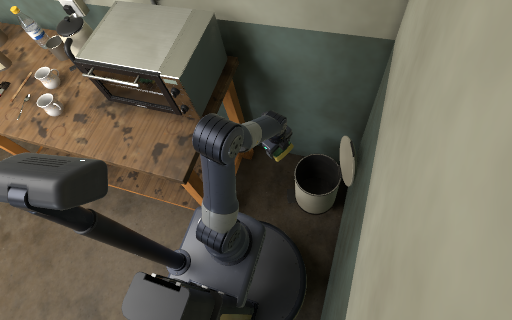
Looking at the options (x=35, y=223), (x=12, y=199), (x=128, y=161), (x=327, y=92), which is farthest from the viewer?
(x=35, y=223)

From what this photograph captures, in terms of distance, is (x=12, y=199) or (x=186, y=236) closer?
(x=12, y=199)

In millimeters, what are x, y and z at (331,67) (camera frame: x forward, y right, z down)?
(1305, 316, -388)

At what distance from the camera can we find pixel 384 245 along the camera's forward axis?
1.621 feet

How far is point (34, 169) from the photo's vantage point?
0.49 metres

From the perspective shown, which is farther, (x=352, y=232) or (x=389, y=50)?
(x=389, y=50)

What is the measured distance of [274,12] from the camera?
1.15 metres

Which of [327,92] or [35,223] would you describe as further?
[35,223]

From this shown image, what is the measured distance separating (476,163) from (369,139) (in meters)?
1.02

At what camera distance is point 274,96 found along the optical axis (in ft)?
5.28

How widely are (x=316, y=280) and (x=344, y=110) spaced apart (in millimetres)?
951

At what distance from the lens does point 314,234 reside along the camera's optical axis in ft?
6.12

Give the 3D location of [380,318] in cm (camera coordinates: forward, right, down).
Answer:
(41.4, 16.6, 21.1)

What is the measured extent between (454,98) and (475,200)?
142mm

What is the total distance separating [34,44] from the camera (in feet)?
5.29

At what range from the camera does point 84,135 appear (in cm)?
130.3

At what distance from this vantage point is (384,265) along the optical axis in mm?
462

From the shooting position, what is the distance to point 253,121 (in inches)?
34.29

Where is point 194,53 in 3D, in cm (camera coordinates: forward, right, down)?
(108.2, -21.4, -37.0)

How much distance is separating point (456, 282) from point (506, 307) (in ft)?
0.21

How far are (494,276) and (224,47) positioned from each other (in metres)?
1.38

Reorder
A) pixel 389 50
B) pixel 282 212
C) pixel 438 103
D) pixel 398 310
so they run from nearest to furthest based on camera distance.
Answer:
pixel 398 310, pixel 438 103, pixel 389 50, pixel 282 212

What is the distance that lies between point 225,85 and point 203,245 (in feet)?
2.17
